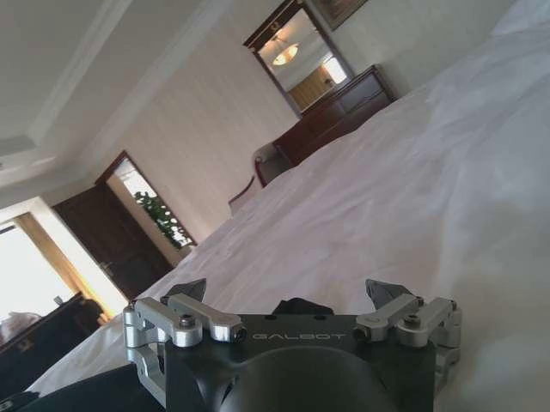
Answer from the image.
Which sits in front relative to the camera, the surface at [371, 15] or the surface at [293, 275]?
the surface at [293, 275]
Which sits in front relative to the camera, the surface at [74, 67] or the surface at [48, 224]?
the surface at [74, 67]
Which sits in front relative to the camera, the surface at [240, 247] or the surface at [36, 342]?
the surface at [240, 247]
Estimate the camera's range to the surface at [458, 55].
about 2.88 m
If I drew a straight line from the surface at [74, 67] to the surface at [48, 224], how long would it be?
about 2.53 m
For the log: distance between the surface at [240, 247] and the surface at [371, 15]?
about 3.17 m
